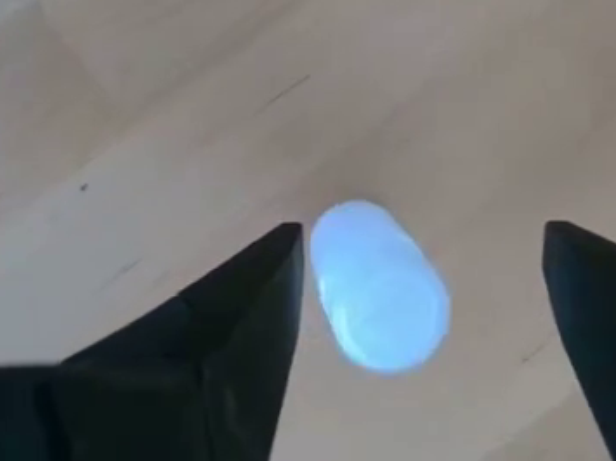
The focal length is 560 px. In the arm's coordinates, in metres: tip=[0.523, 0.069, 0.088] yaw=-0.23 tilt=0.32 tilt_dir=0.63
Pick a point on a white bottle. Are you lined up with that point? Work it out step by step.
White bottle: at (384, 292)
Where the gripper would land: (340, 182)
Offset right in the image ≈ -0.001 m
Offset up in the image ≈ -0.016 m
Image right, in the arm's axes = (cos(yaw), sin(yaw)) = (cos(-0.23), sin(-0.23)) = (0.974, -0.228)
Image up, in the arm's axes = (-sin(yaw), cos(yaw)) = (0.228, 0.974)
Move = offset right · image right + offset up · image up = -0.001 · (0.974, -0.228) + (-0.016) · (0.228, 0.974) = (-0.005, -0.015) m
New position = tip + move = (0.523, 0.069) + (-0.005, -0.015) = (0.518, 0.054) m
Length of the move = √((-0.005)² + (-0.015)²) = 0.016 m
Lined up (within 0.02 m)? 0.016 < 0.02, so yes
